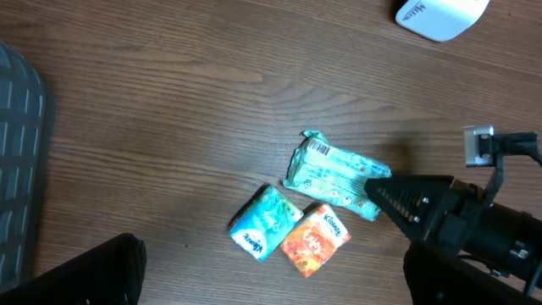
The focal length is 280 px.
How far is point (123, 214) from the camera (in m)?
0.310
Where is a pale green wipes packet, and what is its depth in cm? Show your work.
Location: (330, 172)
Edge pixels: (328, 203), (348, 151)
Span in the image = √((348 - 328)² + (203 - 151)²) = 56 px
Physical span ≈ 6.6 cm
Distance from the camera = focal length × physical span / span in the image = 280 × 6.6 / 56 = 33.0 cm
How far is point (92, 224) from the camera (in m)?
0.304
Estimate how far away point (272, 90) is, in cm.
34.4
